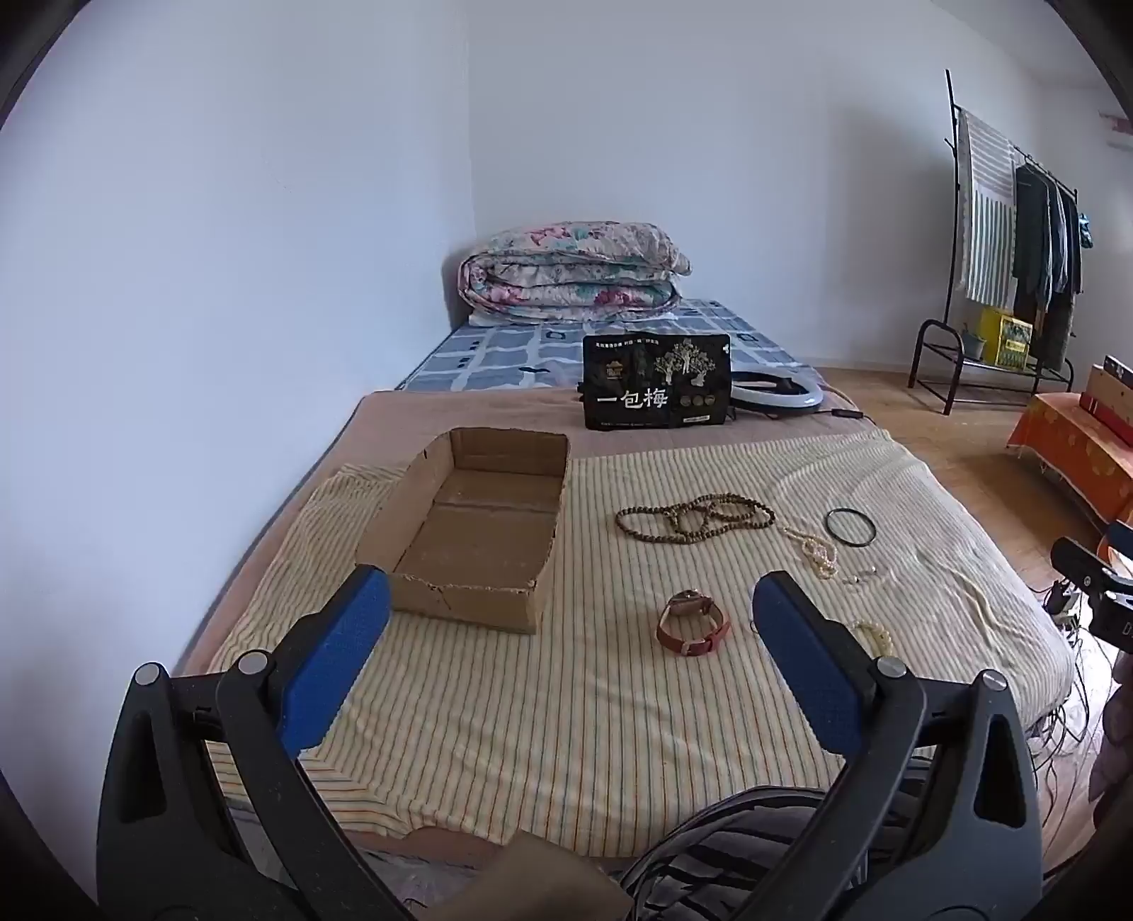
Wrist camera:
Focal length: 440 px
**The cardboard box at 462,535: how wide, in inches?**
Maybe 7.3 in.

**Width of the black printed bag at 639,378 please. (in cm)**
Looks like 14.6 cm.

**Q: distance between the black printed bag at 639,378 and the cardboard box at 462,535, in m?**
Best guess: 0.361 m.

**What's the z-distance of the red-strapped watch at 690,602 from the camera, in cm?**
Roughly 35.6 cm from the viewpoint.

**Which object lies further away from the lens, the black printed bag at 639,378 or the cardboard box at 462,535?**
My answer is the black printed bag.

